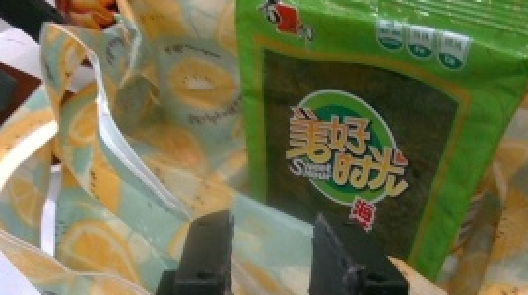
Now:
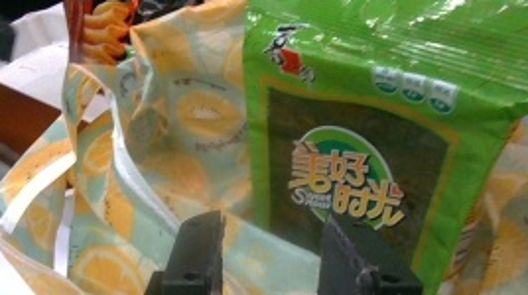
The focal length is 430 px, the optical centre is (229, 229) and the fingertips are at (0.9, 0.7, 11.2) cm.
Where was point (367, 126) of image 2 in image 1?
[370, 88]
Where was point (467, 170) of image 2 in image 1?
[478, 132]
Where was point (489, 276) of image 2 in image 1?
[496, 249]
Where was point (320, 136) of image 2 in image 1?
[319, 101]
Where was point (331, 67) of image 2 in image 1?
[332, 23]
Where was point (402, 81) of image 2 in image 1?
[409, 35]
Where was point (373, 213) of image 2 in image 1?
[375, 183]
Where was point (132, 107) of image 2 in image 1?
[120, 74]
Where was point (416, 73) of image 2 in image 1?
[425, 26]
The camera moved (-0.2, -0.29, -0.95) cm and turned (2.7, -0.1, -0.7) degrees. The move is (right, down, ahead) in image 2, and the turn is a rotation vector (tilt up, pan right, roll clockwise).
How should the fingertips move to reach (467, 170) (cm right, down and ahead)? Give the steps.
Same point in image 1: (478, 132)
Lens distortion: small
With the camera's turn undone = (478, 132) rotated by (-2.7, 0.1, 0.7) degrees = (478, 156)
Parallax in y = 156 − 170 = -14 px
Pixels from centre = 156 − 229 = -73 px
Depth = (focal length × move down − pixels from centre × move ahead) ÷ parallax = (430 × (-0.29) − (-73) × (-0.95)) ÷ (-14) = (-124.7 − 69.35) ÷ (-14) = -194.05 ÷ (-14) = 13.9 cm
Right of the camera = (x − centre x) × depth ÷ focal length = (467 − 229) × 13.9 ÷ 430 = 7.7 cm
Down from the camera = (y − centre y) × depth ÷ focal length = (170 − 229) × 13.9 ÷ 430 = -1.9 cm
From the fingertips = (right, down, depth) − fingertips = (7.7, -1.9, 13.9) − (0.9, 0.7, 11.2) = (6.8, -2.6, 2.7) cm
Would closing now pinch that exact spot? no
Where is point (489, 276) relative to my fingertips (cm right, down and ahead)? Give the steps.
Same point in image 1: (496, 249)
Lens distortion: small
With the camera's turn undone = (496, 249) rotated by (-2.7, 0.1, 0.7) degrees = (498, 273)
Parallax in x = 498 − 489 = 9 px, too small to triangulate
Estimated depth ≈ 19.2 cm
Right of the camera = (x − centre x) × depth ÷ focal length = (489 − 229) × 19.2 ÷ 430 = 11.6 cm
Down from the camera = (y − centre y) × depth ÷ focal length = (276 − 229) × 19.2 ÷ 430 = 2.1 cm
From the fingertips = (right, down, depth) − fingertips = (11.6, 2.1, 19.2) − (0.9, 0.7, 11.2) = (10.7, 1.4, 8.0) cm
Would closing now pinch that exact spot? no
